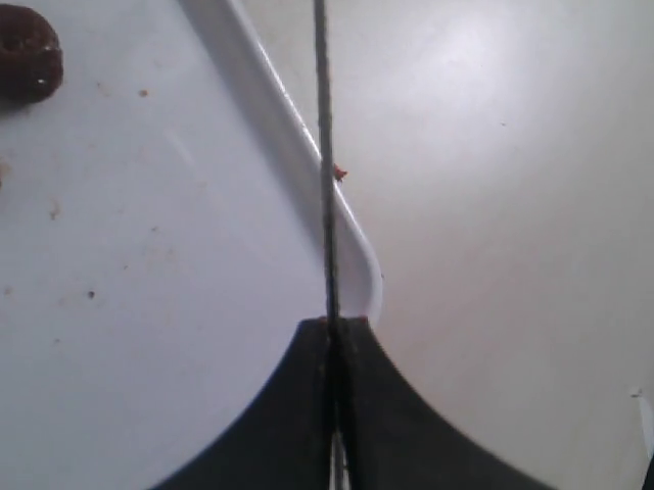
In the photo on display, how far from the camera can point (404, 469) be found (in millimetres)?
62

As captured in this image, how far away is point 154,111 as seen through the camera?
186 millimetres

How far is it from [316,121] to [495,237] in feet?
0.431

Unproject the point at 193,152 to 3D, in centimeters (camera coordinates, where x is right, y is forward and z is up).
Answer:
(-5.0, 19.1, 2.6)

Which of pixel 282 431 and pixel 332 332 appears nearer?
pixel 282 431

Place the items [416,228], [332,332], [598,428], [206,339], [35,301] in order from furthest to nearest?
[598,428] → [416,228] → [206,339] → [35,301] → [332,332]

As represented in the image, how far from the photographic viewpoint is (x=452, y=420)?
0.798 feet

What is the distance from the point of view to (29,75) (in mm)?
147

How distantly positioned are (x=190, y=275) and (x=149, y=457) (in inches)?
2.35

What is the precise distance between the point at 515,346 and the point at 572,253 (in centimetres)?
9.3

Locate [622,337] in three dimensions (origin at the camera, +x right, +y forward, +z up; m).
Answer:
(0.206, 0.352, -0.080)

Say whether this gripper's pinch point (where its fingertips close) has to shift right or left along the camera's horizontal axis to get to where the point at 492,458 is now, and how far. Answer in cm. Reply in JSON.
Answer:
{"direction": "right", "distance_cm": 1.9}

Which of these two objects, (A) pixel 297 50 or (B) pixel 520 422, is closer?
(A) pixel 297 50

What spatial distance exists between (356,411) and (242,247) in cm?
12.5

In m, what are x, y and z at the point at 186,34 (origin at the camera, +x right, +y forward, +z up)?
(-0.055, 0.200, 0.074)

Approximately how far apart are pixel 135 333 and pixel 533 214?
9.89 inches

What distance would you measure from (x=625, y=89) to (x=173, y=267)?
1.421 ft

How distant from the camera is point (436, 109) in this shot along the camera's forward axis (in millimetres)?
286

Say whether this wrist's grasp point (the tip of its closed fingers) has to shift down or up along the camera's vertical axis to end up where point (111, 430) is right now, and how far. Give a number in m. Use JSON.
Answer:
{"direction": "down", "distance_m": 0.033}

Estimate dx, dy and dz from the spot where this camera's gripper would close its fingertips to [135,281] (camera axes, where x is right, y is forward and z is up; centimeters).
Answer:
(-6.5, 5.0, 1.2)

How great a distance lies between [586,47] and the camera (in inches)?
16.32

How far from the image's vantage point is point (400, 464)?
0.063 meters

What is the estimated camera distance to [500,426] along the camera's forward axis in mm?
262

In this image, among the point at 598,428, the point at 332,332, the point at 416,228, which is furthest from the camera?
the point at 598,428

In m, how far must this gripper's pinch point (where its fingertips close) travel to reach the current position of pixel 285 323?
0.082

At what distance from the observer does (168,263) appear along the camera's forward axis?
0.177m

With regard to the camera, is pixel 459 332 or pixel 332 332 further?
pixel 459 332
